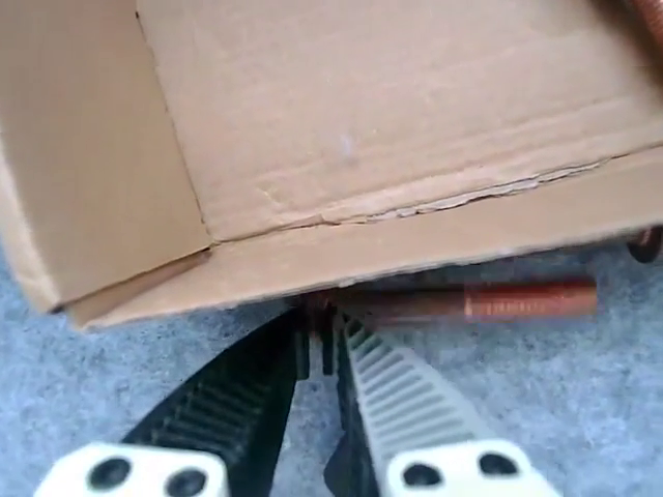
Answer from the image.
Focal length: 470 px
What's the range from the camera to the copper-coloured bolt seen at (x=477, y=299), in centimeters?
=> 11.4 cm
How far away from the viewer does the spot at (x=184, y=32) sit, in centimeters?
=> 11.2 cm
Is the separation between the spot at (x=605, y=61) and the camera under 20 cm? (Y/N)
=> Y
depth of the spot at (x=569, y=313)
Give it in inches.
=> 4.4 in
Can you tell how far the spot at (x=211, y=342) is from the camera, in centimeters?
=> 12.6 cm
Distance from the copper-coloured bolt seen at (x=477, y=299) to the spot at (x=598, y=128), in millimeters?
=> 50 mm
